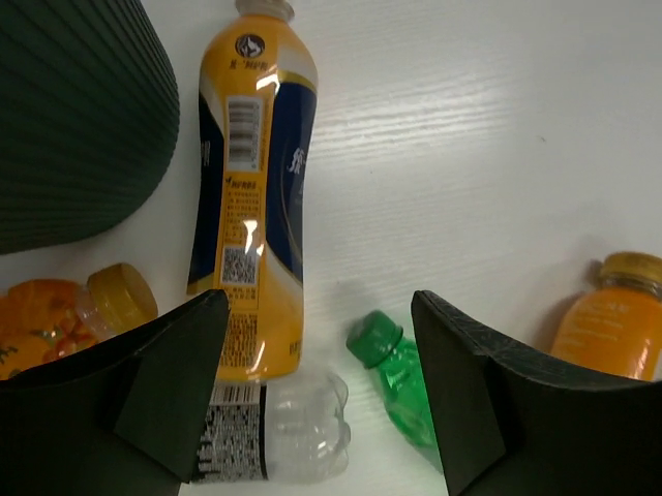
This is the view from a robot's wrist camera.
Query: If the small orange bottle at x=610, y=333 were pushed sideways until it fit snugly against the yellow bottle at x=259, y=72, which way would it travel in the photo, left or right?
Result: left
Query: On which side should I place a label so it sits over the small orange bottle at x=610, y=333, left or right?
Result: right
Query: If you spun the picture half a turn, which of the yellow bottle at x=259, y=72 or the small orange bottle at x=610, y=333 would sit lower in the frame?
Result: the yellow bottle
